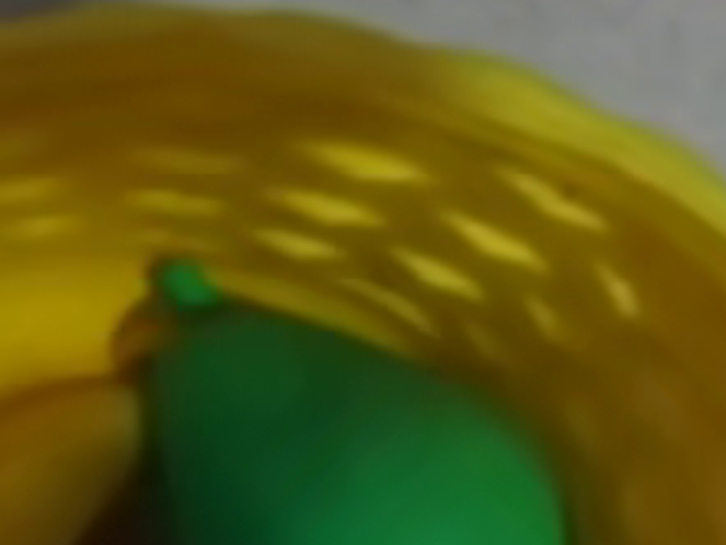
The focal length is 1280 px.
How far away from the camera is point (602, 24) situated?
245 mm

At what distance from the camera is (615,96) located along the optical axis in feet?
0.802

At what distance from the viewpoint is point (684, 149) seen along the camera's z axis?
246mm

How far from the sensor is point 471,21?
24.1 centimetres

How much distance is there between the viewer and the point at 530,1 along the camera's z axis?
24.3cm

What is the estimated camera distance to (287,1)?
0.237 m

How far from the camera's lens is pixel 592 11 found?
0.803ft

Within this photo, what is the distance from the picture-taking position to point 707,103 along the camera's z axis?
0.812 ft
